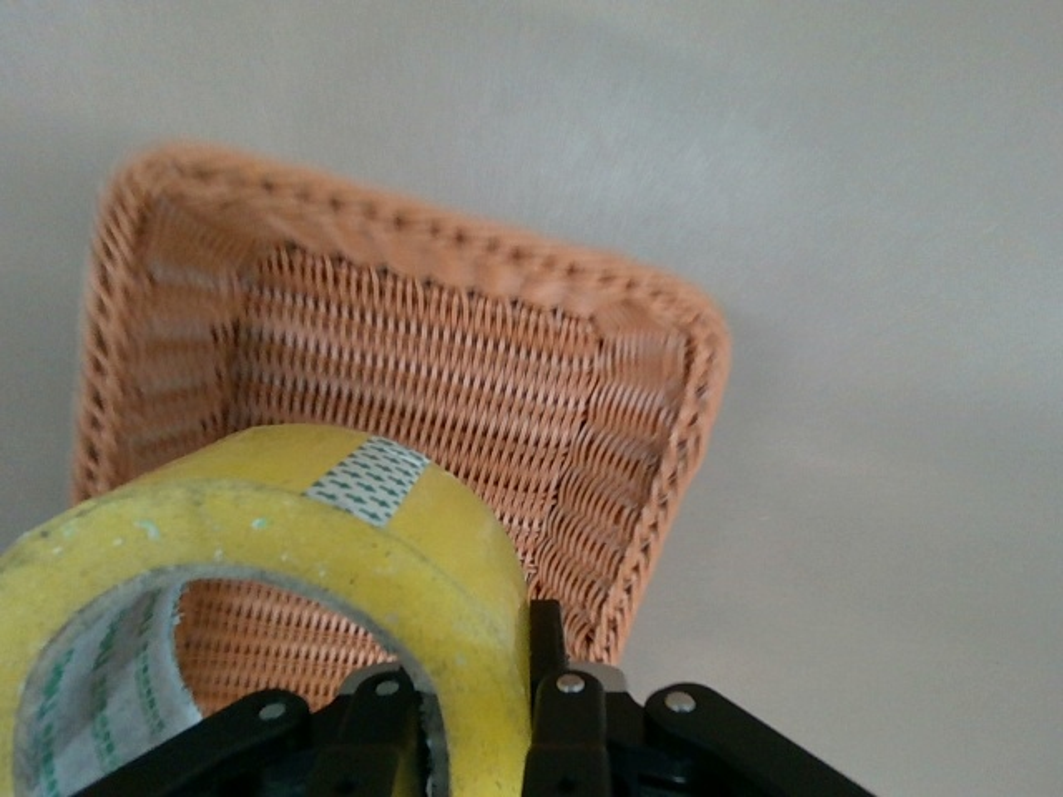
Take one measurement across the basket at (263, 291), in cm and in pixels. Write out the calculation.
Real size ≈ 24.7 cm
Opposite edges: (86, 294), (686, 485)
Apparent size = √((686 - 86)² + (485 - 294)²) = 630 px
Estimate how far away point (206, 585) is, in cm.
33.6
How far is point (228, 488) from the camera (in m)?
0.105
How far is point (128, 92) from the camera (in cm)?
27.2
